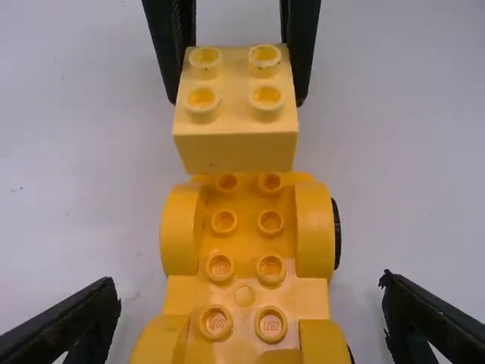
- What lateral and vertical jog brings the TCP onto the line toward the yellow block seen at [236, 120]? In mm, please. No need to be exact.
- About 4 mm left and 54 mm up.
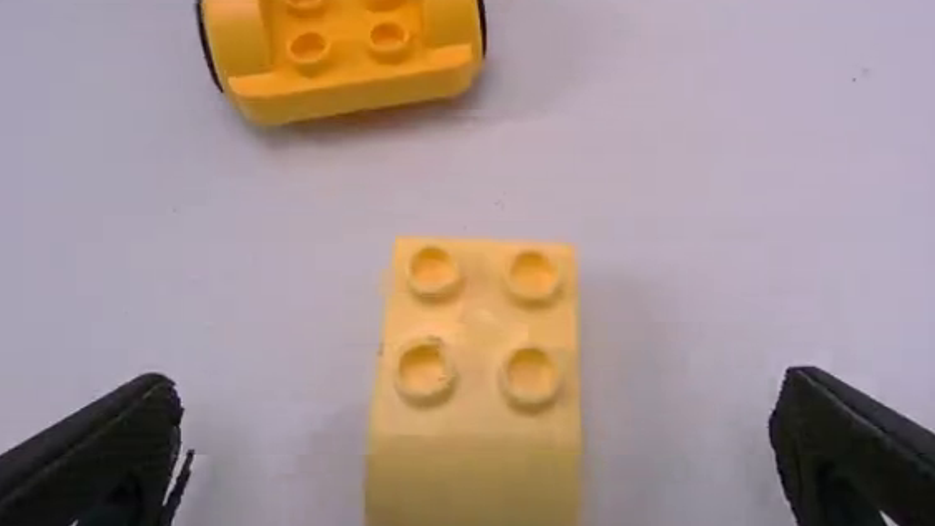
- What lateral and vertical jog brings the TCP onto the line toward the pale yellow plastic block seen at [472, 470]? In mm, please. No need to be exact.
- About 1 mm left and 4 mm down.
